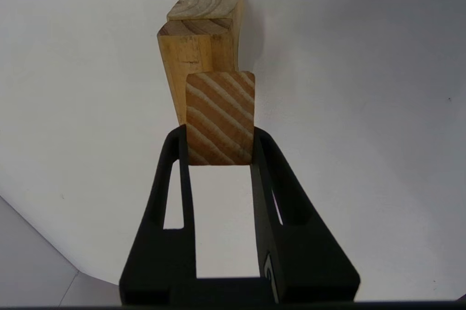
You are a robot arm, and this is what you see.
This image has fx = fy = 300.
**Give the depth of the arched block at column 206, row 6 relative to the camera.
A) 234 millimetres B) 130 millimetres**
B

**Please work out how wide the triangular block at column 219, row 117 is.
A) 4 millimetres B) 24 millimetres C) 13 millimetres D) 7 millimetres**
B

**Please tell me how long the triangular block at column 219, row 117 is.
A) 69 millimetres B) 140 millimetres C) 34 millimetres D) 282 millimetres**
C

